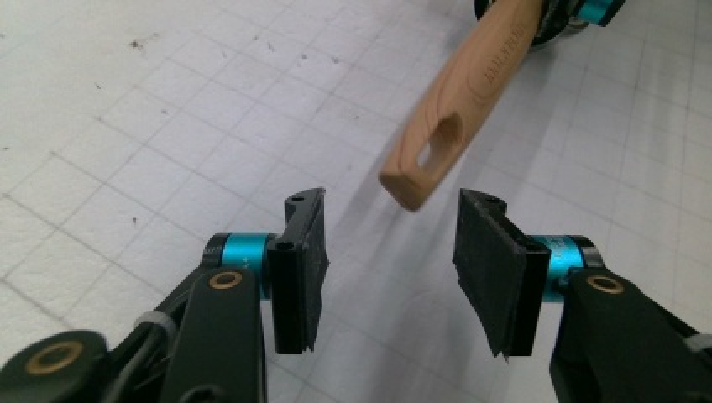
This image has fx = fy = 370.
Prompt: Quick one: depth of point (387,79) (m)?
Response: Roughly 0.16 m.

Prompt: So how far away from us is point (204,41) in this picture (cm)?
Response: Its depth is about 17 cm.

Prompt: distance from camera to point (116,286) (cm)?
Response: Its depth is about 11 cm.

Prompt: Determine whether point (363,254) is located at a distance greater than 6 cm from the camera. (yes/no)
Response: Yes.

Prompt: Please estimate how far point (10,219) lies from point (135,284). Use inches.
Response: Close to 2 in.

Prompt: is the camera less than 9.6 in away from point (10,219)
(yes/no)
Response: Yes.

